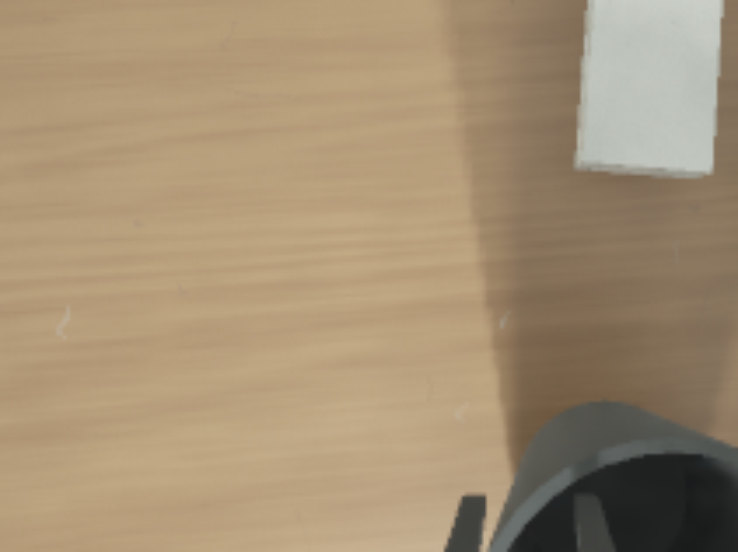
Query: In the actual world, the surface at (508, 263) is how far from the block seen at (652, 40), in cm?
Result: 8.5 cm.
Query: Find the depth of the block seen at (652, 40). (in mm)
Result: 189 mm.
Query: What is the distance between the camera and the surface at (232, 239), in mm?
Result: 238 mm.
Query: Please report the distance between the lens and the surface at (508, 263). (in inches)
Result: 8.7 in.
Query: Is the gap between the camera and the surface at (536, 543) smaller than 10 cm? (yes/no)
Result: No.
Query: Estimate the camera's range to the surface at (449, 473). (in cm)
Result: 22.8 cm.
